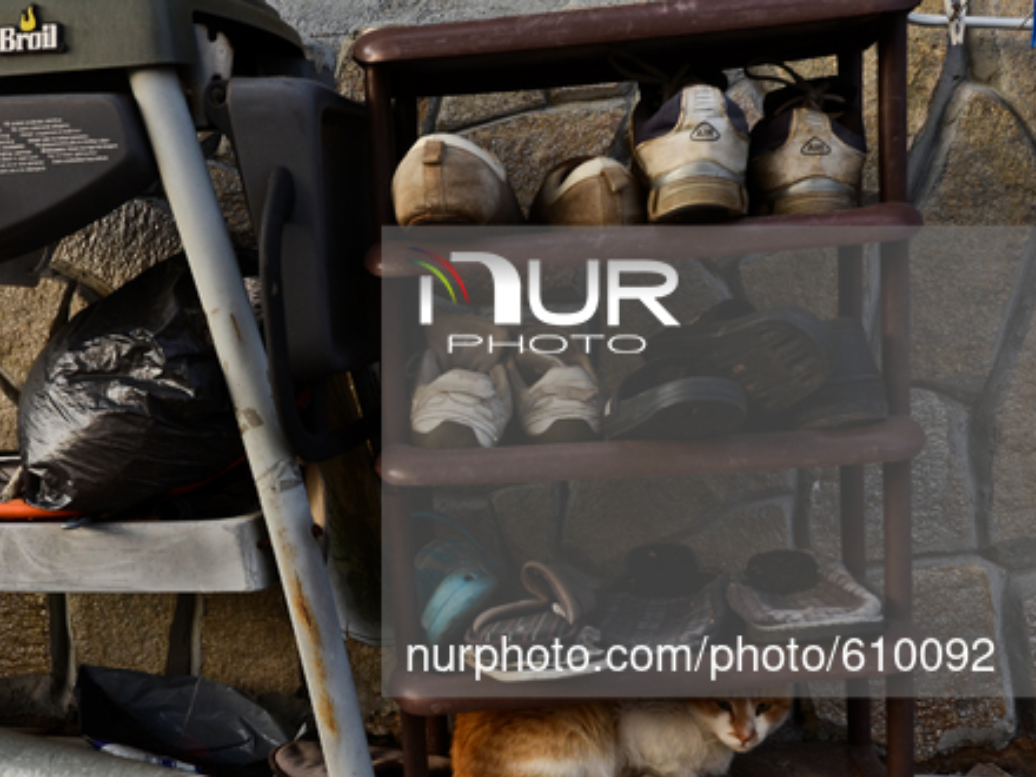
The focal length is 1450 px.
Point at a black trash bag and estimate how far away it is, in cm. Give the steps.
Location: (128, 401)
Edge pixels: (62, 507), (196, 290)
Size in the image = sqrt((196 - 62)^2 + (507 - 290)^2) = 255 px
True size: about 21.8 cm
Distance from the camera = focal length * true size / size in the image = 1450 * 21.8 / 255 = 124.0 cm
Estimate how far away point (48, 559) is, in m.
1.247
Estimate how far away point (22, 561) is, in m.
1.250
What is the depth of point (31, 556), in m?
1.248
